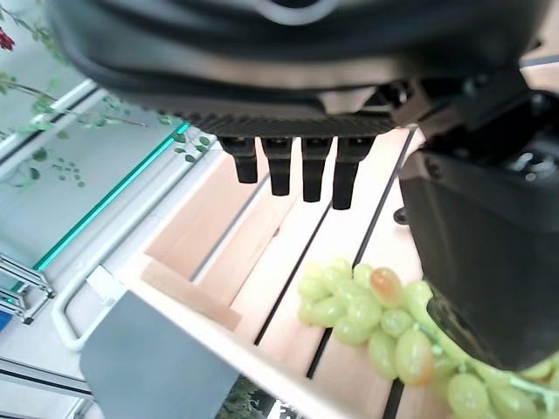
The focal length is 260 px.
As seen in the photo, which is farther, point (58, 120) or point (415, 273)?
point (58, 120)

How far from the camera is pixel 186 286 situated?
246 mm

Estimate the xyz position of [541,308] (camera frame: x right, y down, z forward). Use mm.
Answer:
(66, 24, 70)

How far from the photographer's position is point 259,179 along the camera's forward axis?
339mm

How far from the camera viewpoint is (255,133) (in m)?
0.081

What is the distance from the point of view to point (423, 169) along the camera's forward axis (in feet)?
0.271

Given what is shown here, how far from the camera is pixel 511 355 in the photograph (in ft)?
0.272

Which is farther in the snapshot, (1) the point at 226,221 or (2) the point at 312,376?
(1) the point at 226,221

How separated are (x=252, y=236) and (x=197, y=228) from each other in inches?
2.53

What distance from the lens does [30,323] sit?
1.480 metres

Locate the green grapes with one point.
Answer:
(376, 327)

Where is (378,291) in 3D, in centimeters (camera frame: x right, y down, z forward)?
(6.8, 5.9, 21.1)

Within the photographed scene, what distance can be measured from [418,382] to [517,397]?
0.054 m

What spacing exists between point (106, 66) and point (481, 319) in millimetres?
119

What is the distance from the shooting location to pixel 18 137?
46.6cm

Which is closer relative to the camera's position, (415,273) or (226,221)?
(415,273)

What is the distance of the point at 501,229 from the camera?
6.6 centimetres

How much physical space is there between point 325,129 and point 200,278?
25.5cm
